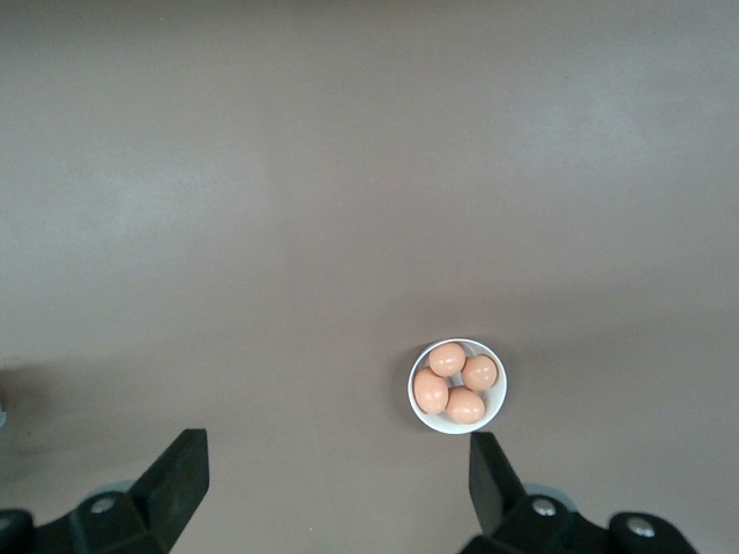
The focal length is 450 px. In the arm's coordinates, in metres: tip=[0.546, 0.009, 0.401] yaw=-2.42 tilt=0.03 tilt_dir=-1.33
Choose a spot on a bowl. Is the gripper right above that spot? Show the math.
Bowl: pixel (458, 383)
Where the gripper would land: (356, 297)
Gap right in the picture ≈ 0.127 m
Gap up in the picture ≈ -0.109 m
Picture right, in the arm's axes = (cos(yaw), sin(yaw)) = (cos(-2.42), sin(-2.42)) = (-0.751, -0.661)
Picture up, in the arm's axes = (-sin(yaw), cos(yaw)) = (0.661, -0.751)
Move = gap right * picture right + gap up * picture up = 0.127 * (-0.751, -0.661) + (-0.109) * (0.661, -0.751) = (-0.167, -0.002) m
Goal = tip + move = (0.546, 0.009) + (-0.167, -0.002) = (0.379, 0.007) m
Distance to move = sqrt((-0.167)^2 + (-0.002)^2) = 0.167 m
Lined up (within 0.02 m)? 0.167 >= 0.02, so no
